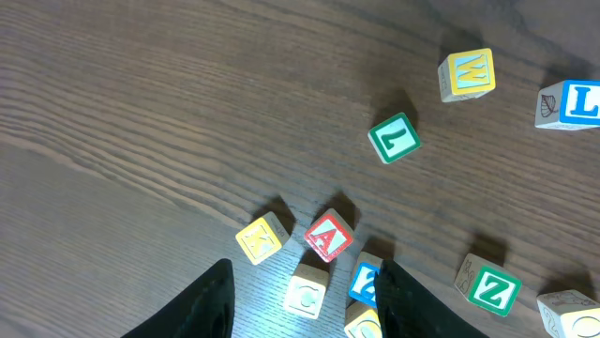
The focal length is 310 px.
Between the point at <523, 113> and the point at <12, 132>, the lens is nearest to the point at <523, 113>.
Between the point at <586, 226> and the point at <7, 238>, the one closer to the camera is the point at <586, 226>.
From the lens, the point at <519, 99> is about 242 mm away.
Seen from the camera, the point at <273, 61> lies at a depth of 276 mm.
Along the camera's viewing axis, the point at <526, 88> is 241 mm out.
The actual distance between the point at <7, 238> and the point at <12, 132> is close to 117 mm.
